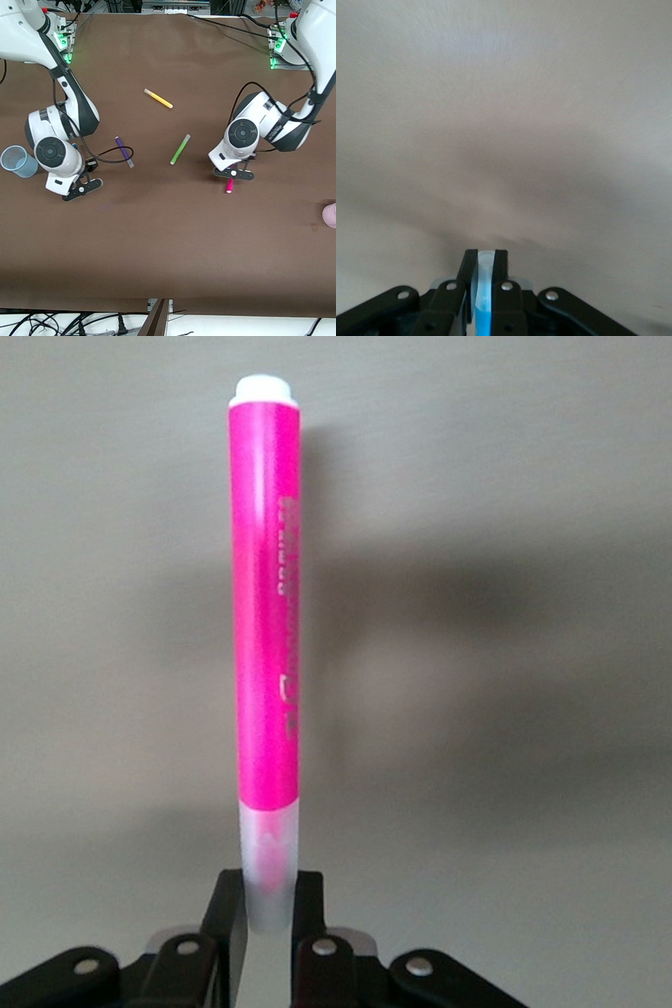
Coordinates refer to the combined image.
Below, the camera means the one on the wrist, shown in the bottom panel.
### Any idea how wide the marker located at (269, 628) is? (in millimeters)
14

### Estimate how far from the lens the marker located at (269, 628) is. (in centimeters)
12.3

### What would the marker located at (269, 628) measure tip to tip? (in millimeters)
132

